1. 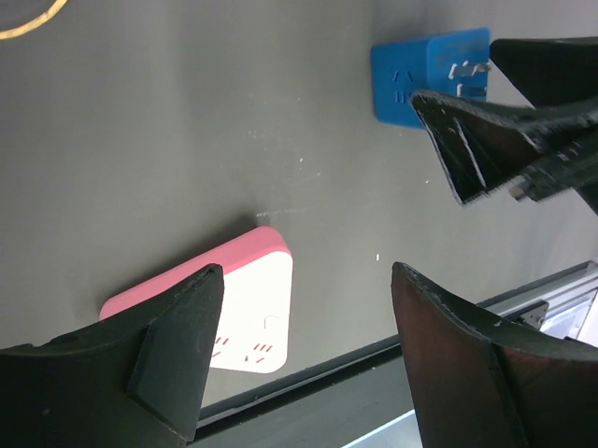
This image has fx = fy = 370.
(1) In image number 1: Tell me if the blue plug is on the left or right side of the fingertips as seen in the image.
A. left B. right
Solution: B.
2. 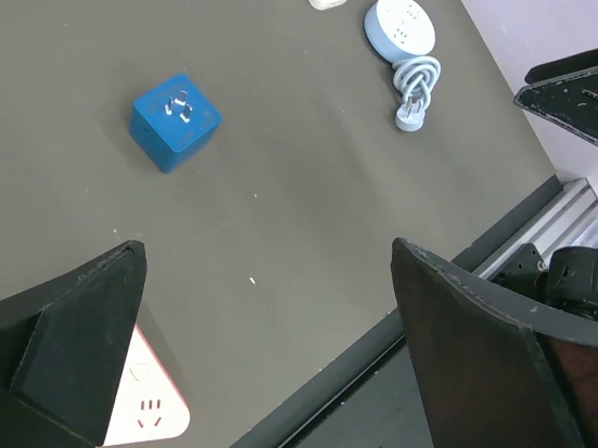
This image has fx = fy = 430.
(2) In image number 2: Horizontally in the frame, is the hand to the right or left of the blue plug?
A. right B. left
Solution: A.
